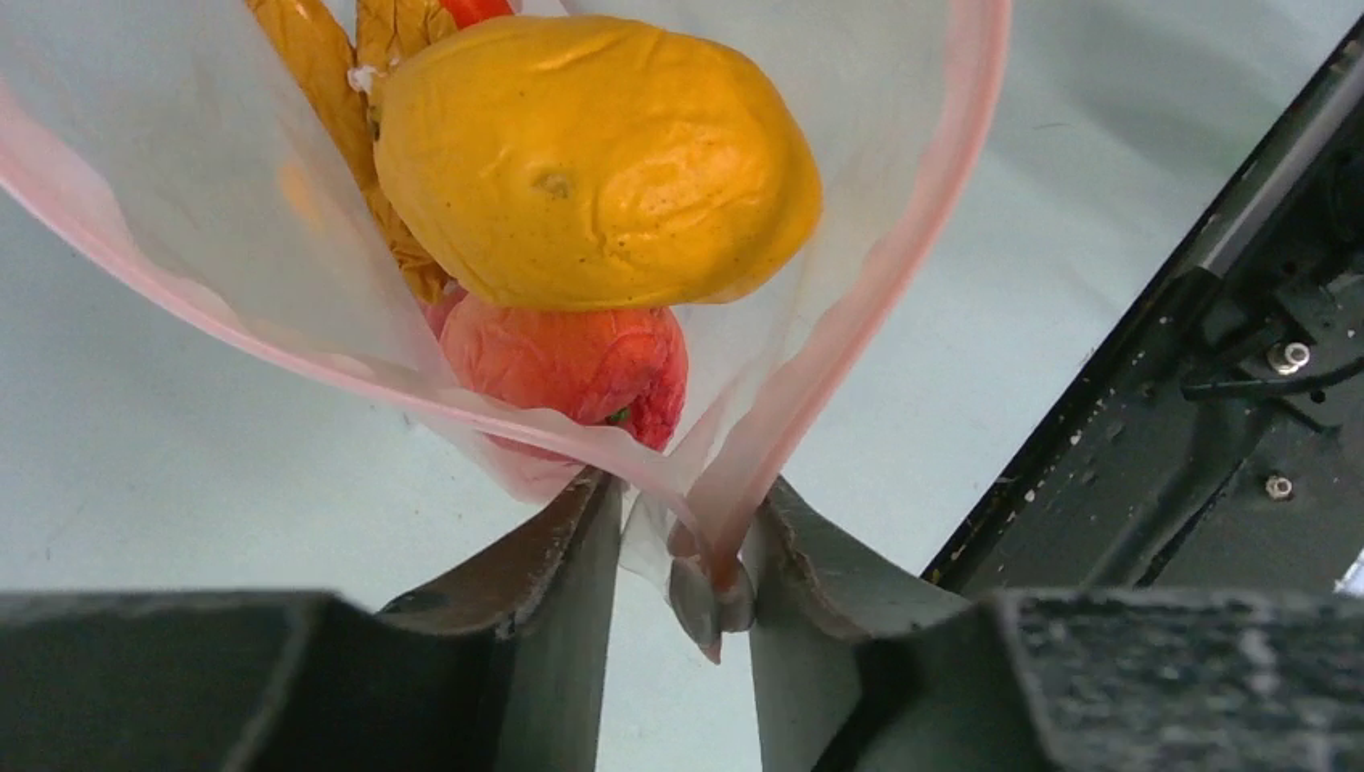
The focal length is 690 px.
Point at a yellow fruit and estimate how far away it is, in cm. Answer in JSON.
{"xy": [594, 161], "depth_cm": 11.5}
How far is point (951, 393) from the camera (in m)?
0.307
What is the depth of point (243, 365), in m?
0.321
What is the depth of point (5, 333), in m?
0.328
